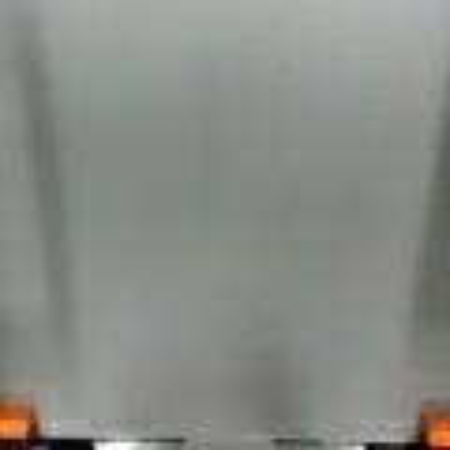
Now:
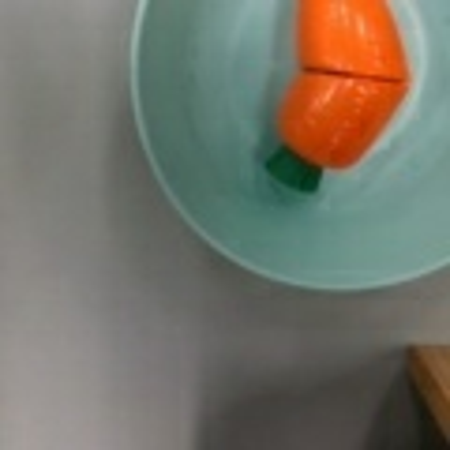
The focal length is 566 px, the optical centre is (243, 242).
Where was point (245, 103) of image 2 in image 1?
out of view
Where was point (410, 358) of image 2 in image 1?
out of view
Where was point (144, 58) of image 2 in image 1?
out of view
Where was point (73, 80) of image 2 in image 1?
out of view
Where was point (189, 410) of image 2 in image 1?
out of view
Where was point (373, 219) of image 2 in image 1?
out of view
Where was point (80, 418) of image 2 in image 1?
out of view
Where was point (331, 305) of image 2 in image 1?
out of view
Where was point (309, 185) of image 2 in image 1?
out of view
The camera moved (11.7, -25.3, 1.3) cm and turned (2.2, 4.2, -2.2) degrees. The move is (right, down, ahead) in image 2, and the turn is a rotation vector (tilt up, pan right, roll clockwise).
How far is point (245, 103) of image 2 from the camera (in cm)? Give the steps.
Match in image 1: out of view, so can't triangulate
Estimated depth ≈ 20.6 cm
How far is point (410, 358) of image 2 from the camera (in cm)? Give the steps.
Match in image 1: out of view, so can't triangulate
Estimated depth ≈ 25.0 cm
